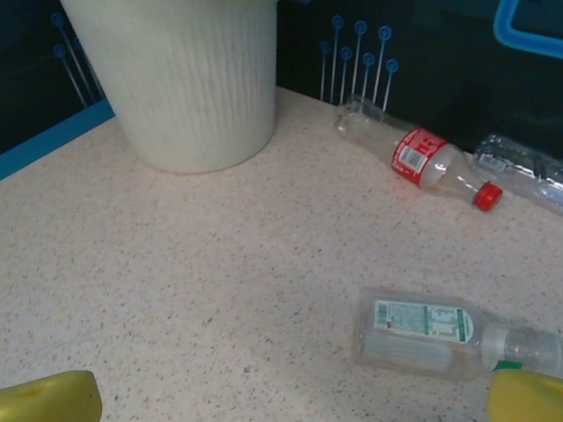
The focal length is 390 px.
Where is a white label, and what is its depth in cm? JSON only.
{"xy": [448, 323], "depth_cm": 31.0}
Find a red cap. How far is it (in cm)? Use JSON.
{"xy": [486, 199], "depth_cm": 43.1}
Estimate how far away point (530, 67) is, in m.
0.444
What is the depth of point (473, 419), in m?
0.318
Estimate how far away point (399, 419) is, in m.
0.320
